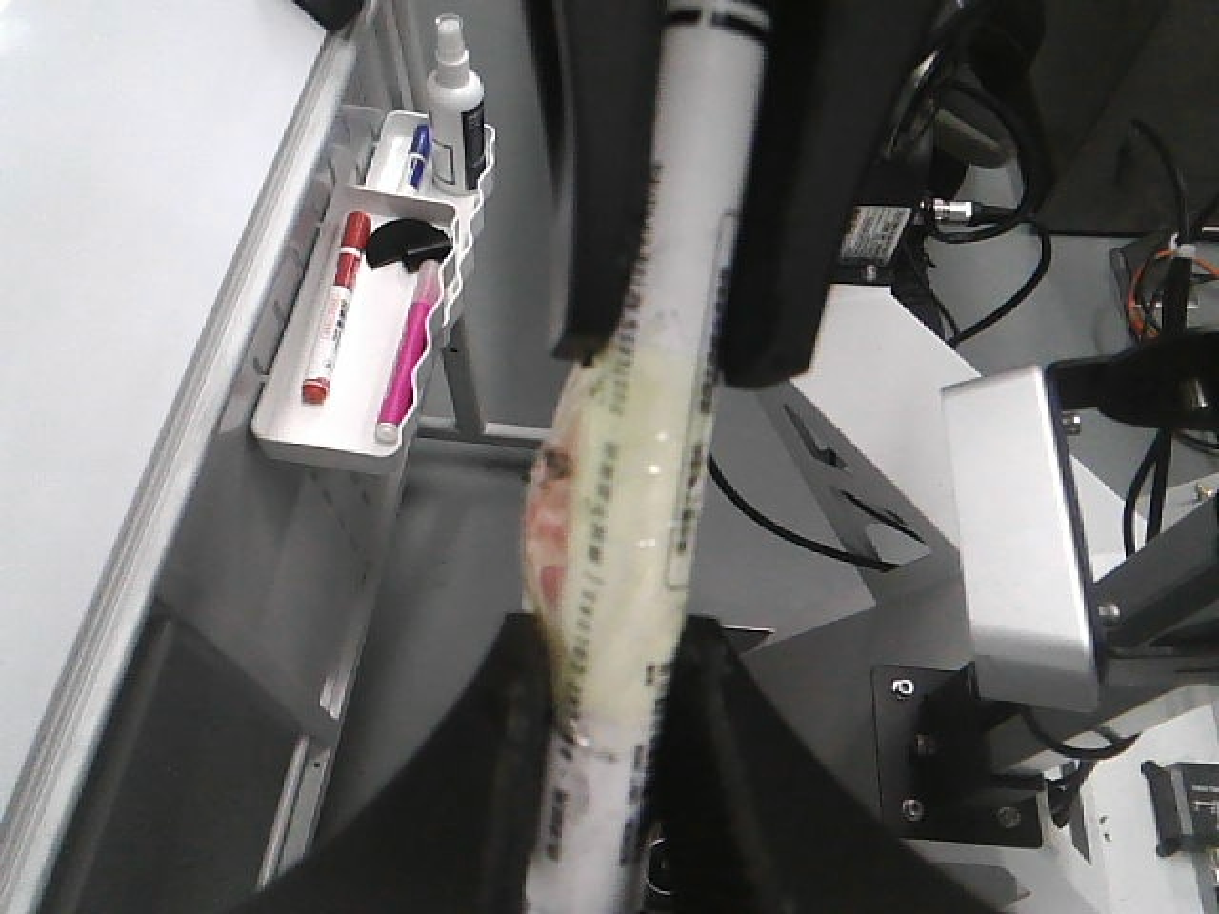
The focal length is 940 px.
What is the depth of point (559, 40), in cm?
8.9
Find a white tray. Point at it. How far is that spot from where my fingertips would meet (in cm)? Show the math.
Where the fingertips would meet: pixel (607, 686), depth ≈ 11.6 cm
White tray: pixel (332, 437), depth ≈ 55.0 cm
Ahead = object depth − fingertip depth = 55.0 − 11.6 = 43.4 cm
Right of the fingertips ≈ -16.2 cm
Down from the fingertips ≈ -2.3 cm
Distance = √(ahead² + right² + down²) = √(43.4² + (-16.2)² + (-2.3)²) = 46.4 cm
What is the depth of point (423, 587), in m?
1.193
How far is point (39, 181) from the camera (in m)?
0.343
